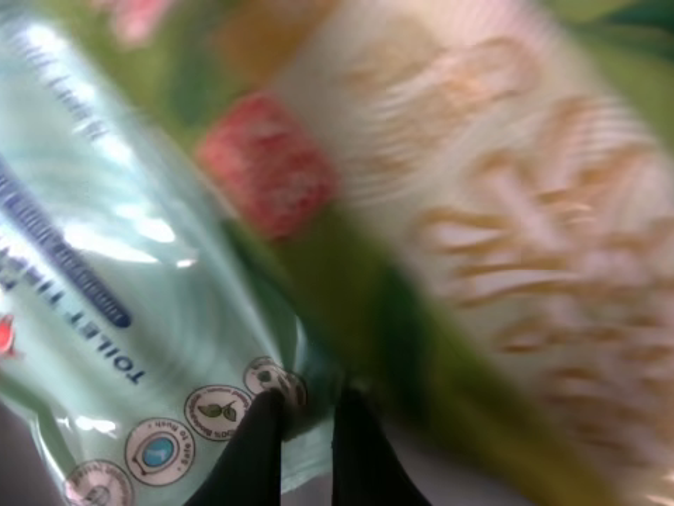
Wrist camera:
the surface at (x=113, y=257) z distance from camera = 95 millimetres.
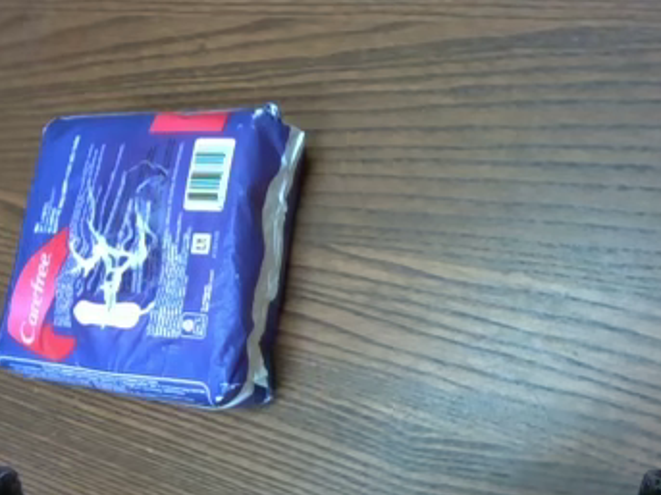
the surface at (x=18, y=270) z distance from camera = 290 millimetres.
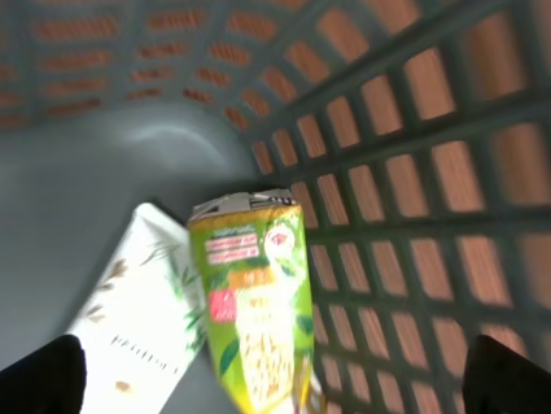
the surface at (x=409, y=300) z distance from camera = 179 millimetres.
